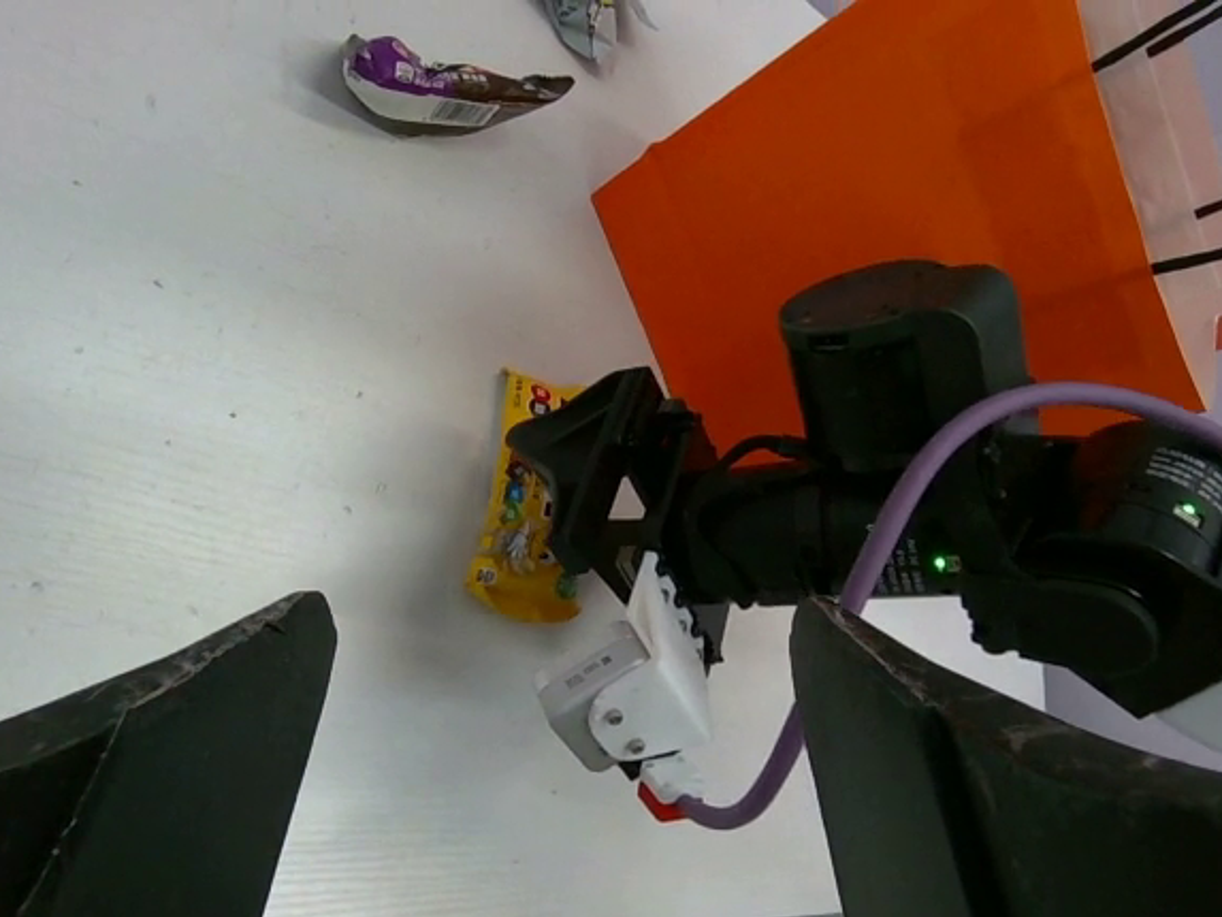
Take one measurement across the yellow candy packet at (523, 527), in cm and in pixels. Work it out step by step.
True size ~ 12.8 cm
Opposite edges: (523, 621), (525, 376)
Size in the image = sqrt((525 - 523)**2 + (621 - 376)**2) = 245 px
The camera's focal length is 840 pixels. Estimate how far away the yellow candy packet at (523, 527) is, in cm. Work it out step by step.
Distance = focal length * true size / size in the image = 840 * 12.8 / 245 = 43.9 cm
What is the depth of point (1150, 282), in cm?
30.8
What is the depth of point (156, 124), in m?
0.355
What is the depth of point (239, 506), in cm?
35.3
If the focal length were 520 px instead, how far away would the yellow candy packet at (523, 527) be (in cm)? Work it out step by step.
Distance = focal length * true size / size in the image = 520 * 12.8 / 245 = 27.2 cm
